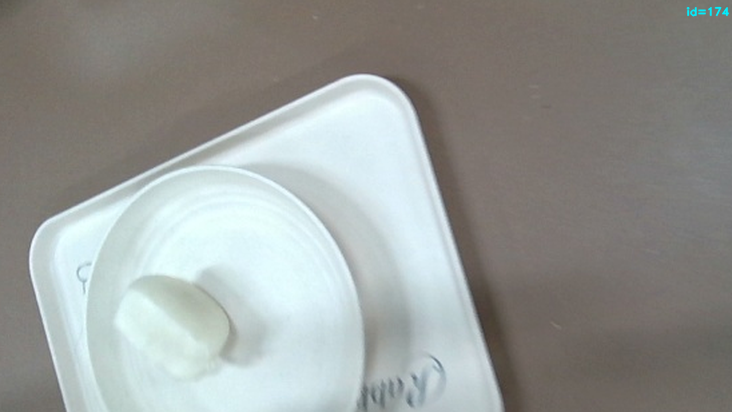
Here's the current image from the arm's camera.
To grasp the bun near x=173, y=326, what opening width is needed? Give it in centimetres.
About 6.2 centimeters
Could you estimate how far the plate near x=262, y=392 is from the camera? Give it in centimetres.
About 31.6 centimeters
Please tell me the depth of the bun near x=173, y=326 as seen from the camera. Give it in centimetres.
About 28.3 centimeters
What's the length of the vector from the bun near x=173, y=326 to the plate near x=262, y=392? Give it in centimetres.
About 6.7 centimeters
